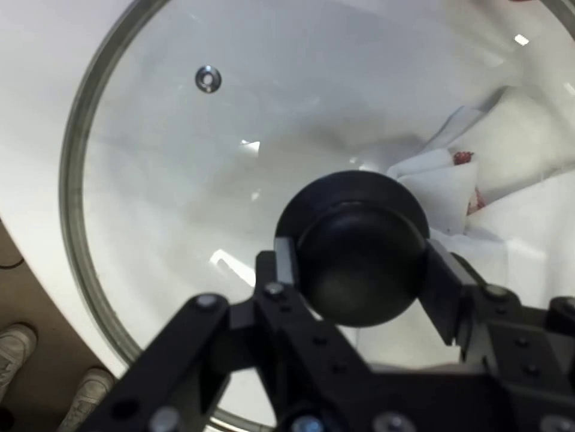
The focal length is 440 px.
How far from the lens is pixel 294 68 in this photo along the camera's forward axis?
23.3cm

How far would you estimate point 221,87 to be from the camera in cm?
23.5

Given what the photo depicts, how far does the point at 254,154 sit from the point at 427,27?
0.112 m

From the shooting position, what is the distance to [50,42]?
0.739ft

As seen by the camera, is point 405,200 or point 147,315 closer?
point 405,200

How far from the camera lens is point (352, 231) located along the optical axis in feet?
0.505

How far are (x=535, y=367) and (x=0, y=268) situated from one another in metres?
1.320

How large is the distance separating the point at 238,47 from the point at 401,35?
0.084 m

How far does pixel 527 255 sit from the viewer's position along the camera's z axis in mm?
246

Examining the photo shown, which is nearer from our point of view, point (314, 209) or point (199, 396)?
point (199, 396)

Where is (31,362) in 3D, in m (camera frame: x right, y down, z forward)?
(-0.733, 0.418, 1.233)

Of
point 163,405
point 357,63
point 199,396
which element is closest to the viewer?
point 163,405

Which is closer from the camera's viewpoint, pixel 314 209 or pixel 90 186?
pixel 314 209

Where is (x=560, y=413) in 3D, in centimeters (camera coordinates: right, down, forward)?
(4.6, 3.4, 7.6)

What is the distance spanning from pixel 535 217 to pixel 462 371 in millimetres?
171

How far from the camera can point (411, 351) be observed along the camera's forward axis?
26.4 cm

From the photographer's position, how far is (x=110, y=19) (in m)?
0.223

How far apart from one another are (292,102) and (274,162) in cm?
3.4

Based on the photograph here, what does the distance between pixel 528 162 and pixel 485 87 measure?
0.047m

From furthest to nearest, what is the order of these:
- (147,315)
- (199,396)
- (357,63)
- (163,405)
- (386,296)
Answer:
(147,315)
(357,63)
(386,296)
(199,396)
(163,405)

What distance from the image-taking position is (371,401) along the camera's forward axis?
0.255ft

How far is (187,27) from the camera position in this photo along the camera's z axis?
22.5 centimetres

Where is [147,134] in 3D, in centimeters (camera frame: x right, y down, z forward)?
(-7.8, -4.6, 24.2)
